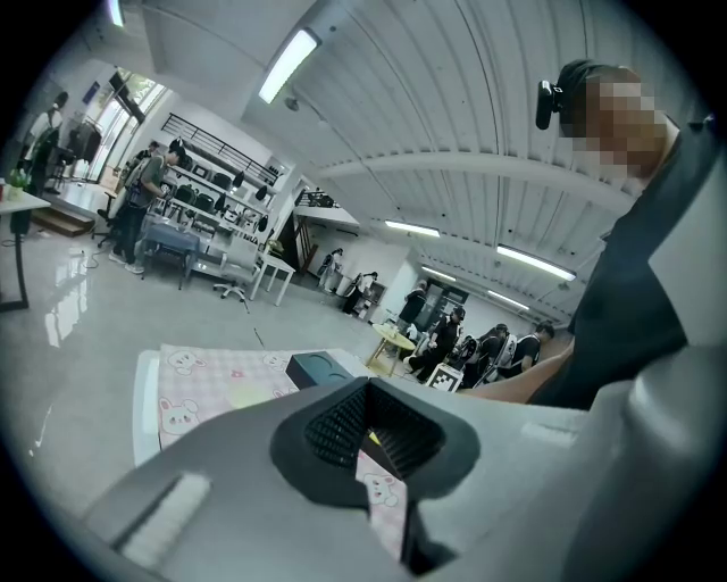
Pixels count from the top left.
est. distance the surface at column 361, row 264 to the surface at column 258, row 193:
3.18 m.
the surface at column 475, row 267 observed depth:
3.95 m.
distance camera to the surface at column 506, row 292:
3.79 m.
